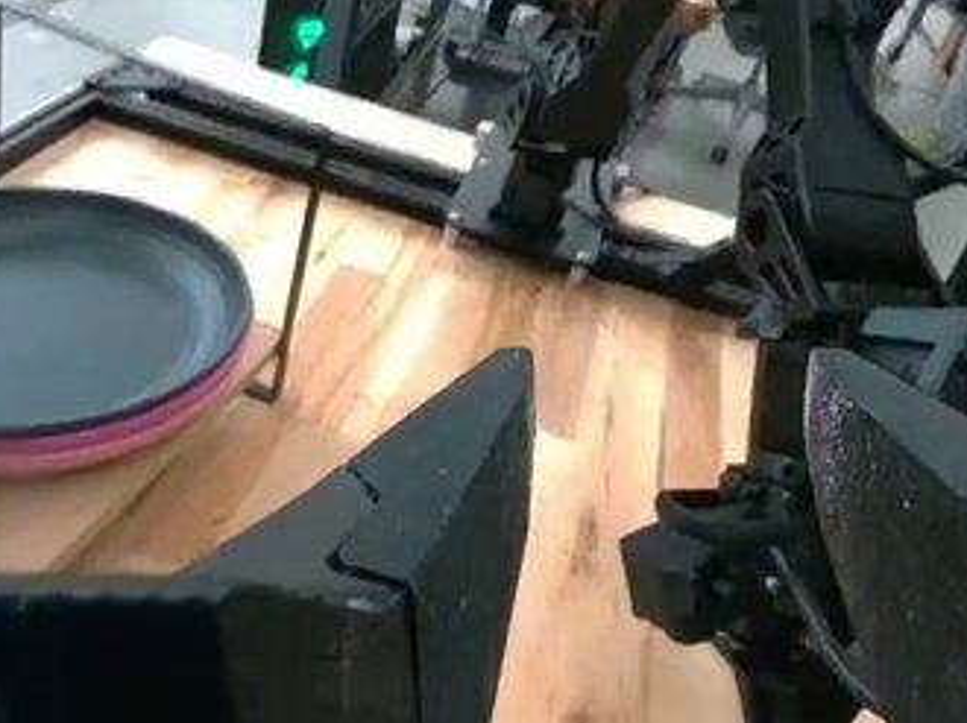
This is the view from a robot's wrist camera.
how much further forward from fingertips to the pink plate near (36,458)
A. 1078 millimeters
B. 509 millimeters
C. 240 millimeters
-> C.
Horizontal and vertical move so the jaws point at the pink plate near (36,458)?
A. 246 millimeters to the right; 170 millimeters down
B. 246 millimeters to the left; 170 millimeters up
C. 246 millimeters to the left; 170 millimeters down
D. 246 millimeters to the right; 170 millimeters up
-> C.
